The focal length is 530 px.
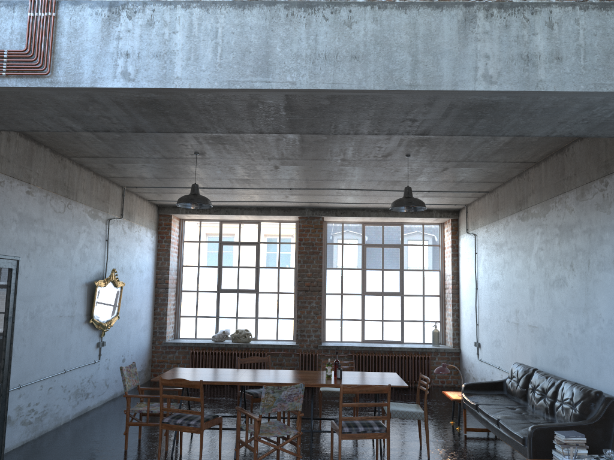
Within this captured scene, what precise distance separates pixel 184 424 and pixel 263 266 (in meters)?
6.94

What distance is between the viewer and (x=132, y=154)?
7.58 meters

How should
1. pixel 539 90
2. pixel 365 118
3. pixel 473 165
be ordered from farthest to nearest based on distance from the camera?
pixel 473 165, pixel 365 118, pixel 539 90

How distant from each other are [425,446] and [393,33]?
5383 mm

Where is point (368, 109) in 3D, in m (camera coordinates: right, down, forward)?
(0.49, -0.95, 4.20)

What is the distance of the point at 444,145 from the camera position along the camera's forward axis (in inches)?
269

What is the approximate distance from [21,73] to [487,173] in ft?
21.9

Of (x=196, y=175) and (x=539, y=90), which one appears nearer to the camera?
(x=539, y=90)

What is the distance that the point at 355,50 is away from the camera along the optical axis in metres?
3.82

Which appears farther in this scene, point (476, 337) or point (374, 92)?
point (476, 337)

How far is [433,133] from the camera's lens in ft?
15.7

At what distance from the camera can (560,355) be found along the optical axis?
267 inches

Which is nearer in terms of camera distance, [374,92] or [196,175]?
[374,92]

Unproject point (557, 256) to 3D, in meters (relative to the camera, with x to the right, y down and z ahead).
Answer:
(3.26, 0.35, 6.90)

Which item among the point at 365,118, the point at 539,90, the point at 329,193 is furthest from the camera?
the point at 329,193

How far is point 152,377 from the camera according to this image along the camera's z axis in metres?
11.8

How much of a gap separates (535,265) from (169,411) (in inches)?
210

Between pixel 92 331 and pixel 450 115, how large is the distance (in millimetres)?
6951

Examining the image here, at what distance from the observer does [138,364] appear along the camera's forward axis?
11013 millimetres

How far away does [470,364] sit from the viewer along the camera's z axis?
35.4ft

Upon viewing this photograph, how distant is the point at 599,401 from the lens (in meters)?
5.31

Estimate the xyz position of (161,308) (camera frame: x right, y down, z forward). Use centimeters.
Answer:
(-327, 177, 1197)

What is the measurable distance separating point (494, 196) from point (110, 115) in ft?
23.2
